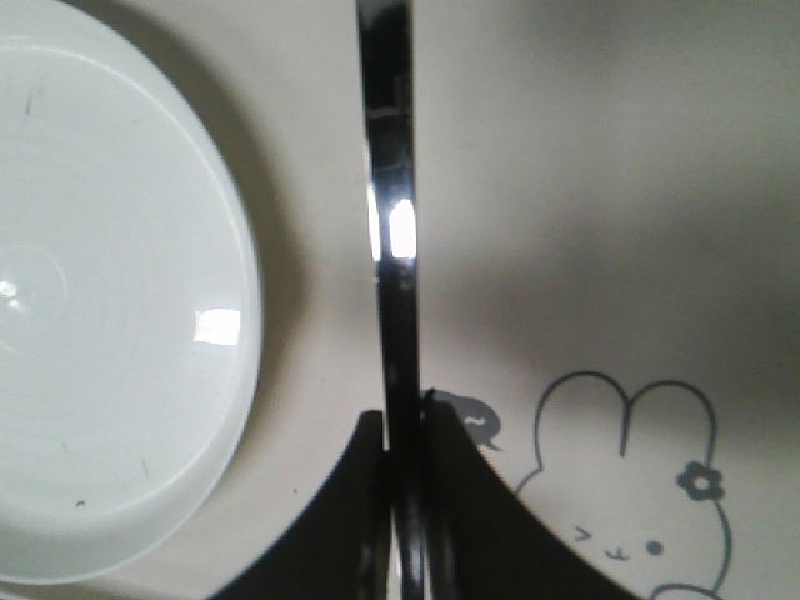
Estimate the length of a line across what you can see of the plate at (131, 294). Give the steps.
Physical span ≈ 15.7 cm
Opposite edges: (130, 45), (130, 559)
Span in the image = 559 - 45 = 514 px
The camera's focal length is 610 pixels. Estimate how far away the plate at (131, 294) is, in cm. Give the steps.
Depth = focal length * physical span / span in the image = 610 * 15.7 / 514 = 18.6 cm
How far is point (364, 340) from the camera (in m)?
0.188
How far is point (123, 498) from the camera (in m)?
0.214
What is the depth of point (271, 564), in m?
0.068
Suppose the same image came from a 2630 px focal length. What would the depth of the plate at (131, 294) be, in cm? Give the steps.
Depth = focal length * physical span / span in the image = 2630 * 15.7 / 514 = 80.3 cm
